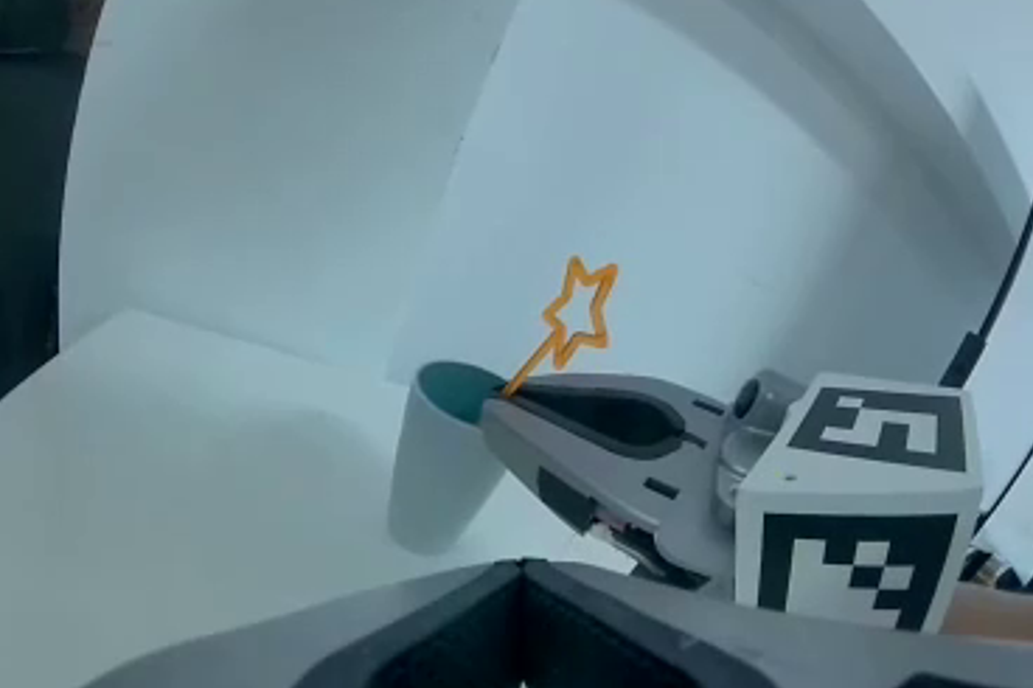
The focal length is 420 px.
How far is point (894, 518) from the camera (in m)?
0.09
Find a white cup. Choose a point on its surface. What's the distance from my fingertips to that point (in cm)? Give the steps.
Where the fingertips would meet: at (539, 555), depth ~ 11.0 cm
White cup: at (442, 461), depth ~ 24.0 cm
Ahead = object depth - fingertip depth = 24.0 - 11.0 = 13.0 cm
Right of the fingertips ~ -4.7 cm
Down from the fingertips ~ 0.5 cm
Distance = sqrt(ahead**2 + right**2 + down**2) = sqrt(13.0**2 + (-4.7)**2 + 0.5**2) = 13.8 cm
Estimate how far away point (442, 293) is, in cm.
60.2
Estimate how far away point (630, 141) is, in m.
0.55
